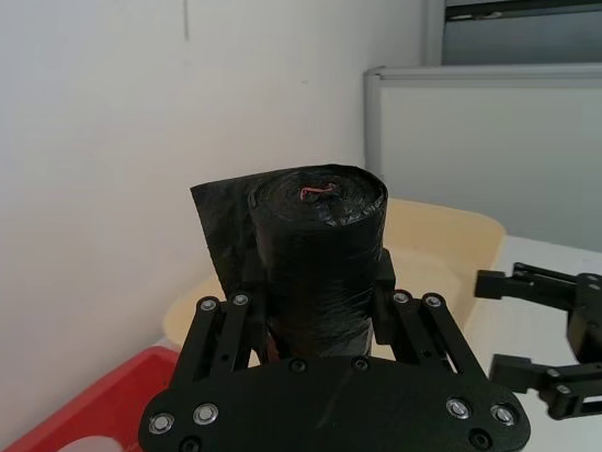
* **the garbage bag seen at 324,261 depth (from camera):** 0.147 m
* **true distance the garbage bag seen at 324,261 to pixel 262,63:** 0.426 m
* **3D dist pixel 429,61 to pixel 541,390:** 0.869 m
* **lens-to-pixel 424,58 distance:** 0.936 m
